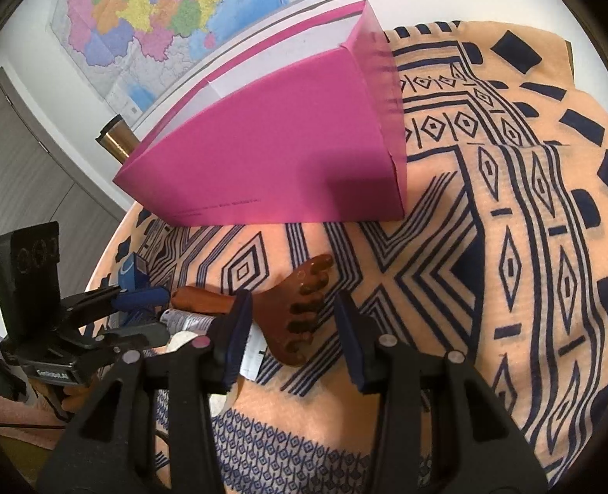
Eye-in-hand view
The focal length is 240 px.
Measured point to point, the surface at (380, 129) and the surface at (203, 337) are 10.8 cm apart.
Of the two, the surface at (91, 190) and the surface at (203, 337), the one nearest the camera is the surface at (203, 337).
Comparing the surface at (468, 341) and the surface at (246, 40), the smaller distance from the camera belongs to the surface at (468, 341).
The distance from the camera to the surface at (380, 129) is 8.8 cm.
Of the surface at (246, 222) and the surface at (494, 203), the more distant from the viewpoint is the surface at (246, 222).
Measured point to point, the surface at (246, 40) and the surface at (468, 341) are 46.8 cm apart.
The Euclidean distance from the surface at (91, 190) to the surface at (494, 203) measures 163.8 cm.
